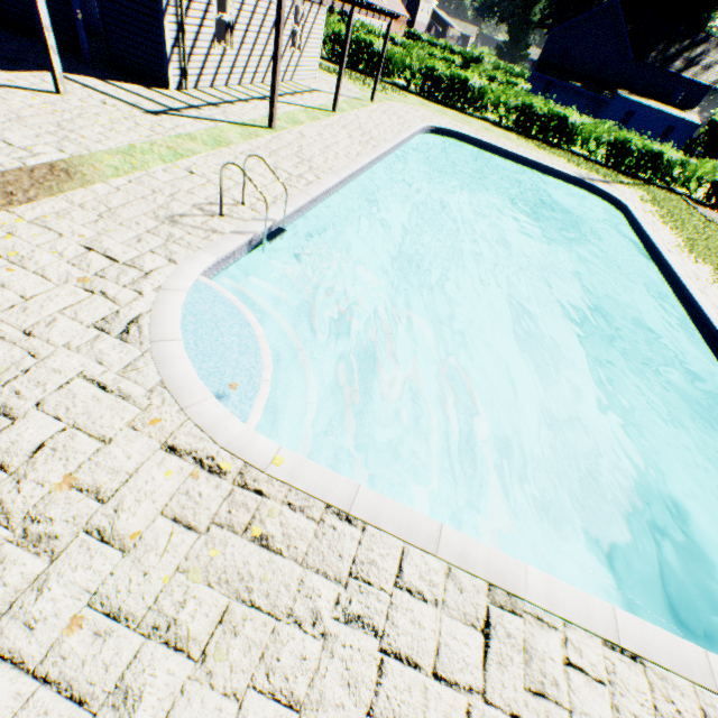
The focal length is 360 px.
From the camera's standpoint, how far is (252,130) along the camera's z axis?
9.96 m

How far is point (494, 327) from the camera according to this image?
34.7 ft

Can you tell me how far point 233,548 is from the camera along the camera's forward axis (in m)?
2.82

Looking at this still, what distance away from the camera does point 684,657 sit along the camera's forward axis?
10.1ft

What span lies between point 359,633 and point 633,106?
61438 millimetres

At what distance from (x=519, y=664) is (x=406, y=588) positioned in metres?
0.99

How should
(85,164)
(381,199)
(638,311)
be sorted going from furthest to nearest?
1. (381,199)
2. (638,311)
3. (85,164)

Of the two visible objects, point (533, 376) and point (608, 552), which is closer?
point (608, 552)

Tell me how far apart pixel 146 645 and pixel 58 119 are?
9.62 metres

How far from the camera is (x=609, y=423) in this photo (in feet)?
28.3

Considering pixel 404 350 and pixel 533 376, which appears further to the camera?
pixel 533 376

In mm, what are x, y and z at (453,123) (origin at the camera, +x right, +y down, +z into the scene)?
(5071, -12572, 19203)

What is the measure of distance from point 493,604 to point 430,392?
4360 mm

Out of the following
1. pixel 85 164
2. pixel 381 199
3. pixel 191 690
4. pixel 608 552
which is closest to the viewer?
pixel 191 690

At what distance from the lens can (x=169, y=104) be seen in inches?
380

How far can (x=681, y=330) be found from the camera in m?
9.61

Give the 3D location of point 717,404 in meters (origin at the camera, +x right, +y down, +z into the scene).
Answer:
(7.69, 0.98, 7.71)

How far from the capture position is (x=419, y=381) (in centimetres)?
725

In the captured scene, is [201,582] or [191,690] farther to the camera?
[201,582]

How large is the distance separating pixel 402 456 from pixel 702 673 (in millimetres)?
3452

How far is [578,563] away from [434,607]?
4.16m

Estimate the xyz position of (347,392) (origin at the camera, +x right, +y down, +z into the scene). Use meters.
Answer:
(-0.17, 0.49, 5.30)

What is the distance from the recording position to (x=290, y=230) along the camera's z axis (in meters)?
7.56
